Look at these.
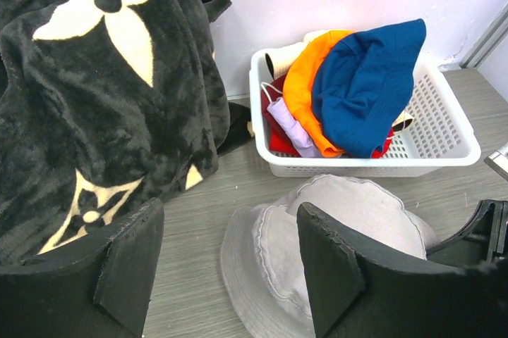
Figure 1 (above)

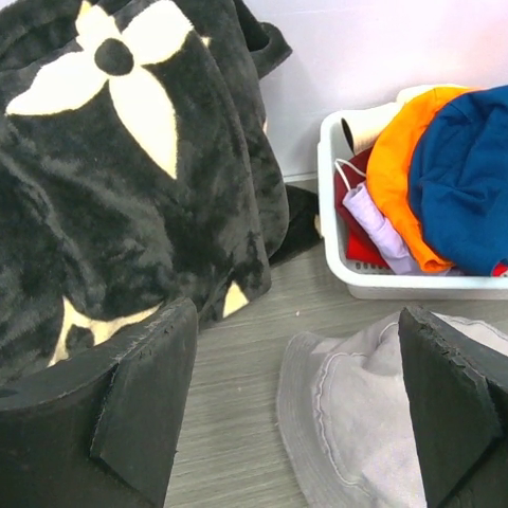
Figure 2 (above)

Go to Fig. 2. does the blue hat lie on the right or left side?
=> right
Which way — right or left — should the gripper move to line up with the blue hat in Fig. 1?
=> right
